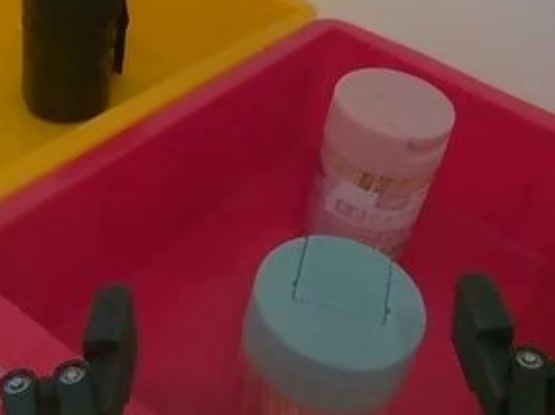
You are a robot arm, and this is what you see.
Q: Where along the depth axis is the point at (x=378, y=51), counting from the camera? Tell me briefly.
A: Somewhere near 36.2 centimetres.
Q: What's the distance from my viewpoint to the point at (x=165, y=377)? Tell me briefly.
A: The point at (x=165, y=377) sits about 28.9 centimetres away.
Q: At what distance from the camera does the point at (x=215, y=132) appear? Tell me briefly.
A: It's 32.2 centimetres away.
